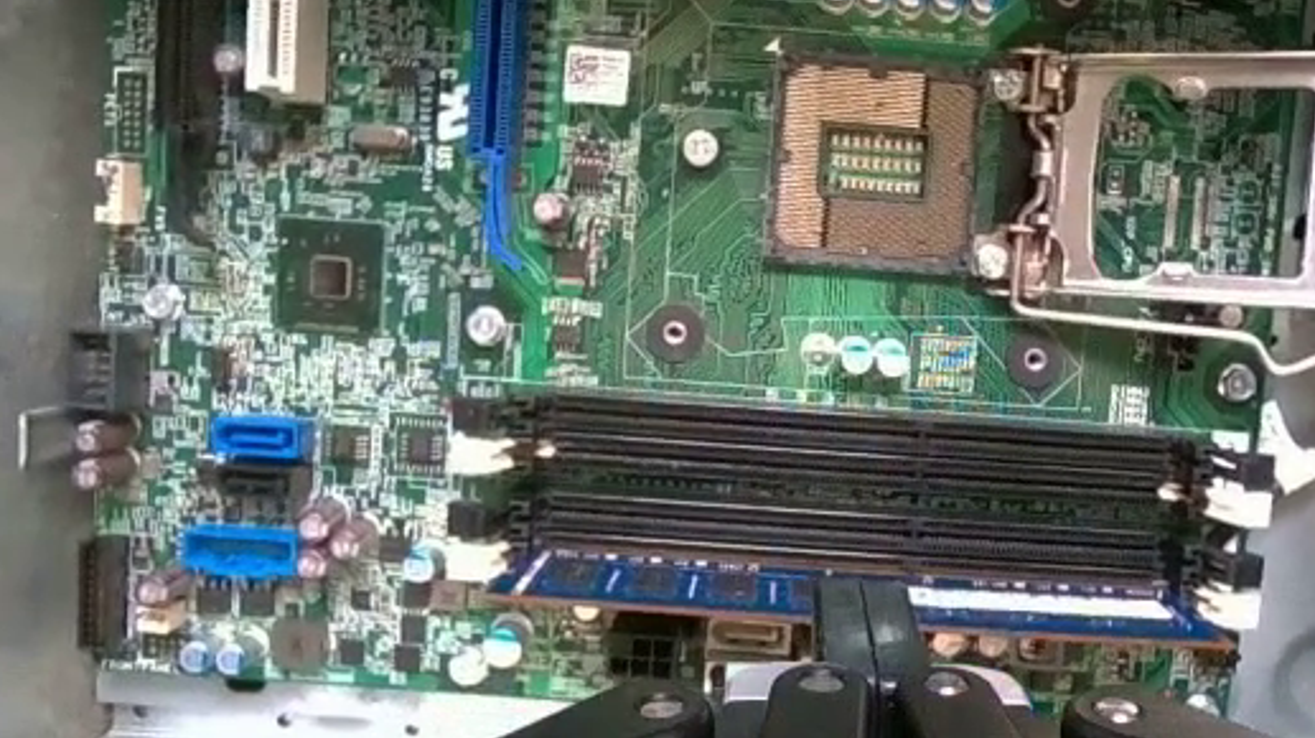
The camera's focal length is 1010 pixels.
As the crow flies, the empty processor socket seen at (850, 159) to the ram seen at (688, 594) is 0.092 meters.
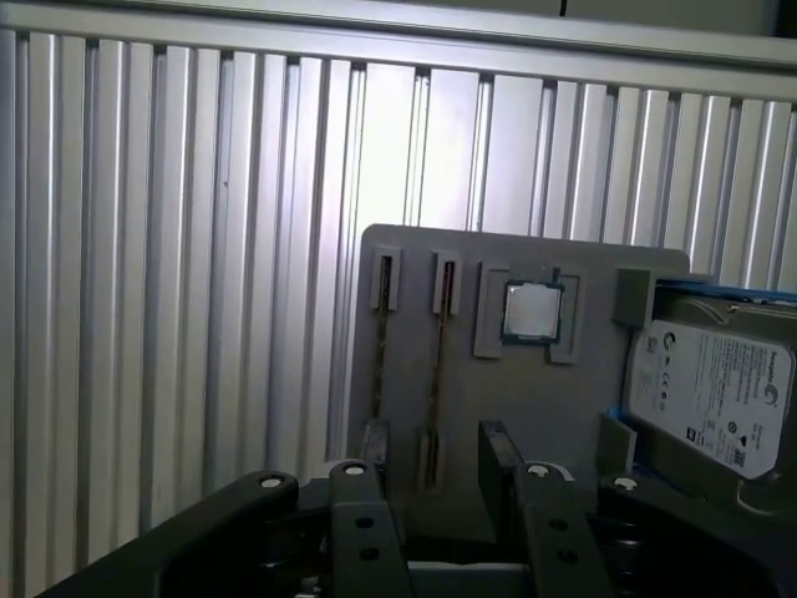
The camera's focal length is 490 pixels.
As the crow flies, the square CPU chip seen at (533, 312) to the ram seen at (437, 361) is 0.065 meters.
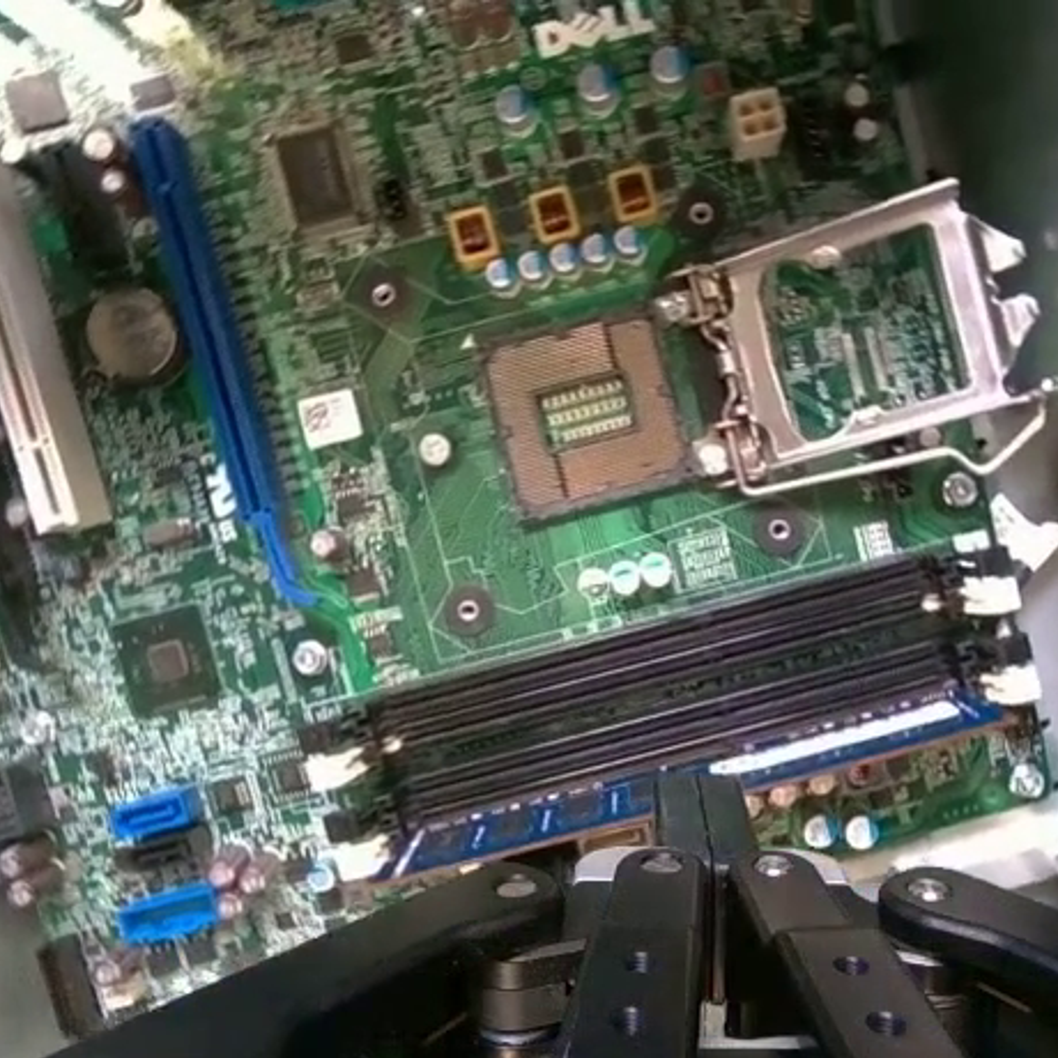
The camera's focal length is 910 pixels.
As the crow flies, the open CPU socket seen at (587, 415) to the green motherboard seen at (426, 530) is 0.046 meters.
